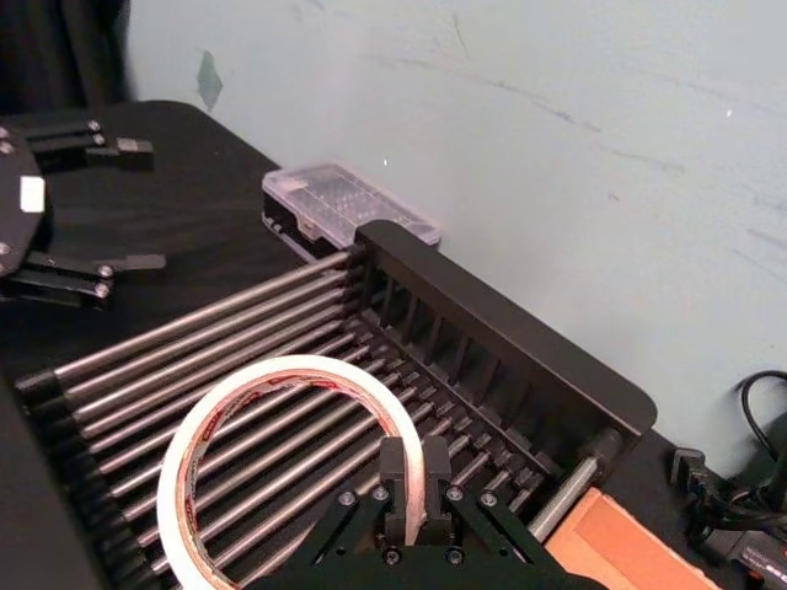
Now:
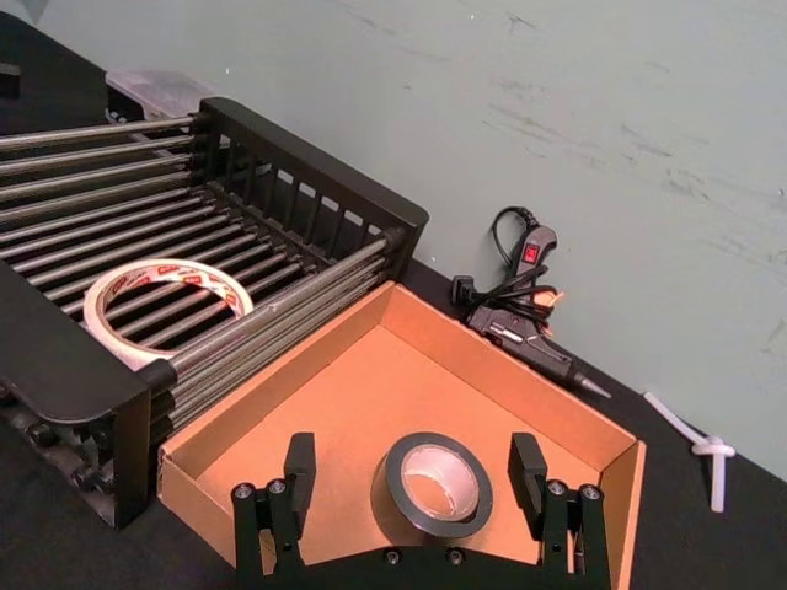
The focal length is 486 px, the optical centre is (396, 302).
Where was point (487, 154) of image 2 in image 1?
[738, 295]
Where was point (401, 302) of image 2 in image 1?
[609, 520]
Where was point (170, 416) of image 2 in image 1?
out of view
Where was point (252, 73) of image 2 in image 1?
[412, 166]
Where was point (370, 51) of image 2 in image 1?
[563, 150]
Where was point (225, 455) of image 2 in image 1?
out of view
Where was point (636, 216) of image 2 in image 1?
out of view
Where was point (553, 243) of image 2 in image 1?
out of view
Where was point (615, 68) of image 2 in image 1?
out of view
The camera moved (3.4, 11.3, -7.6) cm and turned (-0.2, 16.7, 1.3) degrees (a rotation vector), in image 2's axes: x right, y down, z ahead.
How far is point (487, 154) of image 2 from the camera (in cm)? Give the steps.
Same point in image 1: (738, 295)
Lens distortion: small
Corrected for the turn = (738, 295) rotated by (0.2, -16.7, -1.3) degrees = (558, 289)
Shift in y = 289 - 154 = 135 px
Pixels from centre = 289 - 302 = -13 px
Depth = (focal length × move down - pixels from centre × move ahead) / shift = (486 × 11.3 - (-13) × (-7.6)) / 135 = (5491.8 - 98.8) / 135 = 5393 / 135 = 39.9 cm
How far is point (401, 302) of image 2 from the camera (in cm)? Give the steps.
Same point in image 1: (609, 520)
Lens distortion: small
Corrected for the turn = (609, 520) rotated by (0.2, -16.7, -1.3) degrees = (460, 498)
Shift in y = 498 - 302 = 196 px
Pixels from centre = 498 - 302 = 196 px
Depth = (focal length × move down - pixels from centre × move ahead) / shift = (486 × 11.3 - 196 × (-7.6)) / 196 = (5491.8 - (-1489.6)) / 196 = 6981.4 / 196 = 35.6 cm
